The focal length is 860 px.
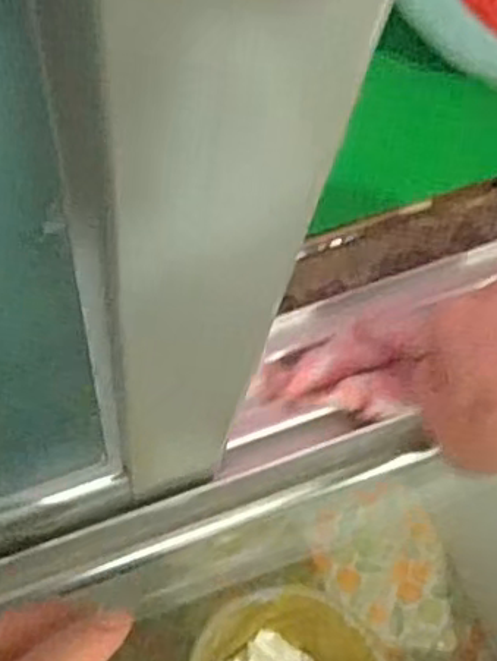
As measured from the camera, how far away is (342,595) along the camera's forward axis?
1.284 m

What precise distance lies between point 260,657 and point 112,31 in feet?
3.818

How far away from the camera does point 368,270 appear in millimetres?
539

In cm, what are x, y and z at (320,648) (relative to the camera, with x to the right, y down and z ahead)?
(9.0, 40.9, 109.5)

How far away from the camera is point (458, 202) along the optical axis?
1.847 feet

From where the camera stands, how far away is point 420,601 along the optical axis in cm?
129.7

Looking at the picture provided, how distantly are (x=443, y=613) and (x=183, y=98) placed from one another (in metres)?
1.285

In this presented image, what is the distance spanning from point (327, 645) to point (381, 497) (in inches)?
12.00

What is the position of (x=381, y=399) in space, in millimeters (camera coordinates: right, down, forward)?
(60, 33, 410)

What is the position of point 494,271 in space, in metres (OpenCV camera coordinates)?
(0.131, -0.030, 0.491)

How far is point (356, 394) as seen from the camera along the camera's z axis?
0.412m

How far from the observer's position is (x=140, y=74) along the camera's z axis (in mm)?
112

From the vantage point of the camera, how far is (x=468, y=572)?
130.6 cm

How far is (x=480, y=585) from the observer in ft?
4.261

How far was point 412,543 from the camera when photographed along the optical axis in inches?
52.15

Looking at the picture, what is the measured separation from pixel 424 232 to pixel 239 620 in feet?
2.263
